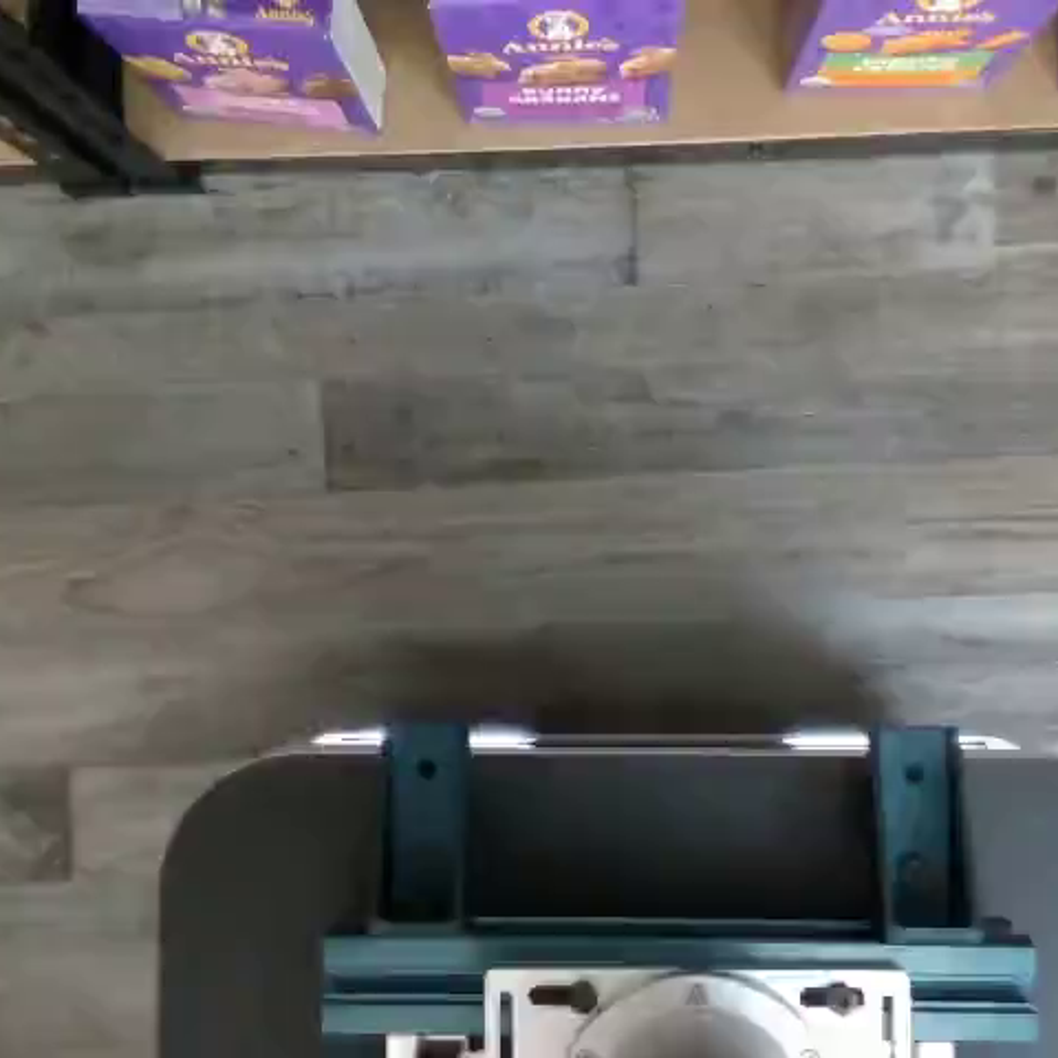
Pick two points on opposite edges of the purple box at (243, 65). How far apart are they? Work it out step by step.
Physical span: about 15.6 cm
Edge pixels: (128, 65), (382, 65)
Span in the image = 382 - 128 = 254 px
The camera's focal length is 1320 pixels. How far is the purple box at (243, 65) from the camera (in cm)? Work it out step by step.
Depth = focal length * physical span / span in the image = 1320 * 15.6 / 254 = 81.1 cm
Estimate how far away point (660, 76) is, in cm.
82.9
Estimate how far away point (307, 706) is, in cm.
99.2
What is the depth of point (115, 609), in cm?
99.7
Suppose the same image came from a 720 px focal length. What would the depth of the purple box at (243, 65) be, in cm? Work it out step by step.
Depth = focal length * physical span / span in the image = 720 * 15.6 / 254 = 44.2 cm
